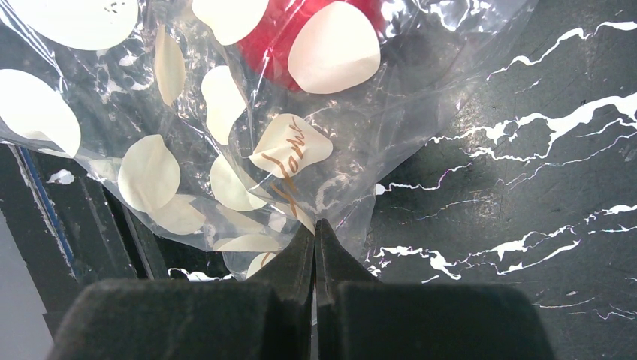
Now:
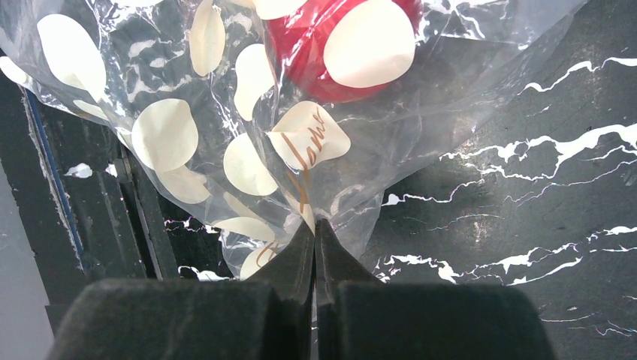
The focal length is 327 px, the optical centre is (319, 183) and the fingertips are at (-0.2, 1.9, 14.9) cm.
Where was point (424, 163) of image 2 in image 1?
[409, 153]
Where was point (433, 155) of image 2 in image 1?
[416, 141]
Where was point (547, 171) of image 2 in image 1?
[539, 150]
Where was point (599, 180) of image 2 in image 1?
[595, 157]
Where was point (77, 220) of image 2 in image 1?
[65, 227]
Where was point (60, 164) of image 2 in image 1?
[41, 172]
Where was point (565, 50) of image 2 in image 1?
[553, 17]
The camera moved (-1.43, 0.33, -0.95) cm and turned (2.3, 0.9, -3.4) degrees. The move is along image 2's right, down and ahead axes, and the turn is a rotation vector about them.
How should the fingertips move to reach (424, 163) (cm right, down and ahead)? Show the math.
Same point in image 1: (409, 153)
Lens distortion: small
Corrected for the turn = (409, 153) rotated by (-2.3, -0.9, 3.4) degrees = (404, 171)
Shift in x = 404 - 424 = -20 px
Pixels from centre = 404 - 319 = 85 px
Depth = (focal length * move right - pixels from centre * move ahead) / shift = (327 * (-1.43) - 85 * (-0.95)) / (-20) = (-467.61 - (-80.75)) / (-20) = -386.86 / (-20) = 19.3 cm
Right of the camera = (x - centre x) * depth / focal length = (424 - 319) * 19.3 / 327 = 6.2 cm
Down from the camera = (y - centre y) * depth / focal length = (163 - 183) * 19.3 / 327 = -1.2 cm
From the fingertips = (right, down, depth) - fingertips = (6.2, -1.2, 19.3) - (-0.2, 1.9, 14.9) = (6.4, -3.1, 4.4) cm
Between the fingers? no
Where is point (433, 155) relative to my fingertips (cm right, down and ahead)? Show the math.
Same point in image 1: (416, 141)
Lens distortion: small
Corrected for the turn = (416, 141) rotated by (-2.3, -0.9, 3.4) degrees = (412, 160)
Shift in x = 412 - 433 = -21 px
Pixels from centre = 412 - 319 = 93 px
Depth = (focal length * move right - pixels from centre * move ahead) / shift = (327 * (-1.43) - 93 * (-0.95)) / (-21) = (-467.61 - (-88.35)) / (-21) = -379.26 / (-21) = 18.1 cm
Right of the camera = (x - centre x) * depth / focal length = (433 - 319) * 18.1 / 327 = 6.3 cm
Down from the camera = (y - centre y) * depth / focal length = (155 - 183) * 18.1 / 327 = -1.5 cm
From the fingertips = (right, down, depth) - fingertips = (6.3, -1.5, 18.1) - (-0.2, 1.9, 14.9) = (6.5, -3.4, 3.2) cm
Between the fingers? no
